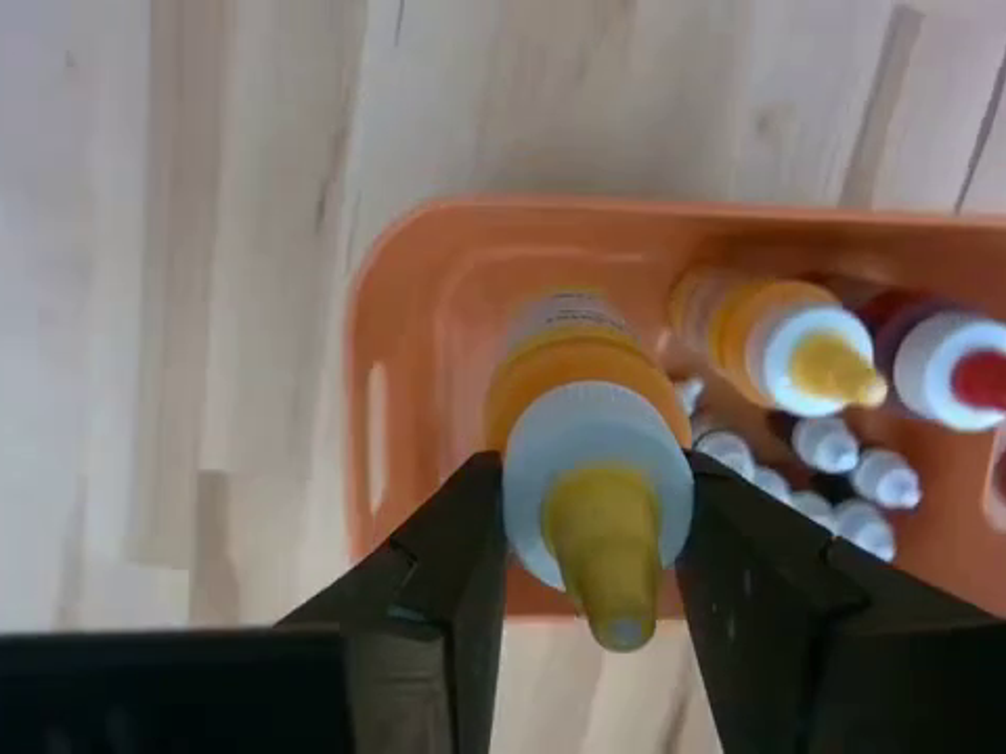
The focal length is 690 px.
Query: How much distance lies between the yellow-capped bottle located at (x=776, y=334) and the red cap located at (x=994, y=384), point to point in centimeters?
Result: 5.3 cm
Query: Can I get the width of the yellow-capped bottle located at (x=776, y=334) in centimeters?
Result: 3.7 cm
